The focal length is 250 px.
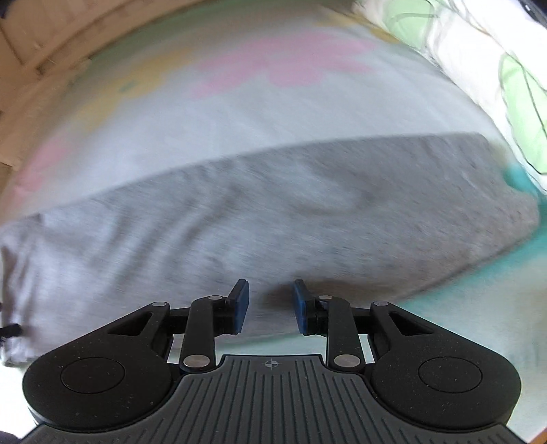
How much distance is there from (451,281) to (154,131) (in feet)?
1.235

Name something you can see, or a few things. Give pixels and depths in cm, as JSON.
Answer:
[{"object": "pants", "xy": [274, 212], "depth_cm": 19.2}]

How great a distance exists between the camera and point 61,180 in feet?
1.064

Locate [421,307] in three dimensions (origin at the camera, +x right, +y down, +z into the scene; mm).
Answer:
(106, 56, 148)

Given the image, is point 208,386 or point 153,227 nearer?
point 208,386

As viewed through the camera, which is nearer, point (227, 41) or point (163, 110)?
point (163, 110)

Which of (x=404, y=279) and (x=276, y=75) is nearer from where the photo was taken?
(x=404, y=279)

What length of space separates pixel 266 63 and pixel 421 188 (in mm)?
307

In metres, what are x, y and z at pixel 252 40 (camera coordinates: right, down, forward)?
(-0.034, -0.378, 0.405)

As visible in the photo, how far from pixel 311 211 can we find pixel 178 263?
11.1 cm

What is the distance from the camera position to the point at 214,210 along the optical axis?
0.671 ft

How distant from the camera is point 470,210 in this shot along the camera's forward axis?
0.157m

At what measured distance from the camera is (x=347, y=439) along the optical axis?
33mm

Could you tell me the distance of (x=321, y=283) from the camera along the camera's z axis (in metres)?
0.162

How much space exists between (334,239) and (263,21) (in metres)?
0.598

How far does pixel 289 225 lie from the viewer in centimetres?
18.5

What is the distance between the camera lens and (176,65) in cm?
42.2

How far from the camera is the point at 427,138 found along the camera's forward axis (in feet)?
0.649
